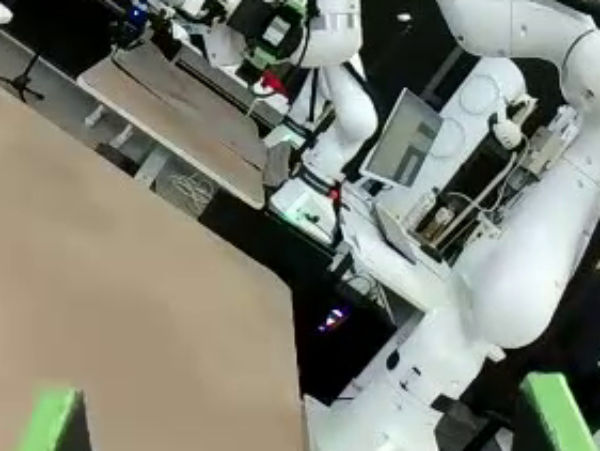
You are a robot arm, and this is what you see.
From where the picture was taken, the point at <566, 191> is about 954 millimeters away.
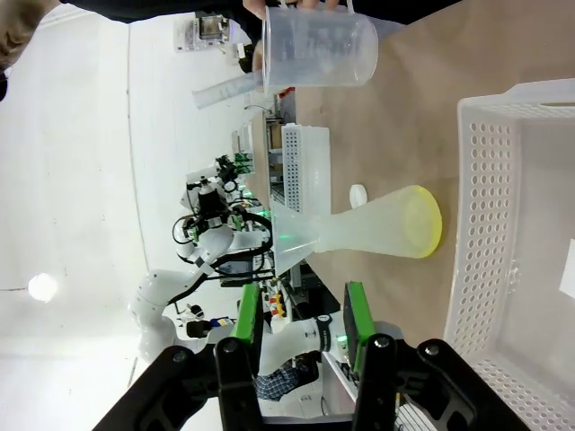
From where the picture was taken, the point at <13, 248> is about 3668 millimeters away.
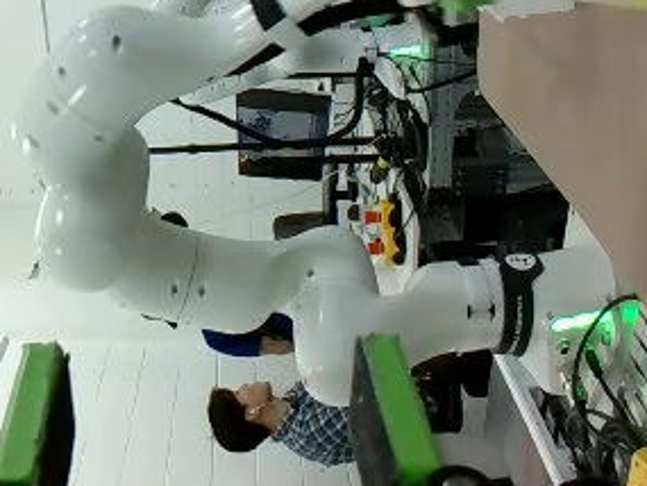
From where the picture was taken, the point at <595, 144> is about 701 millimeters away.
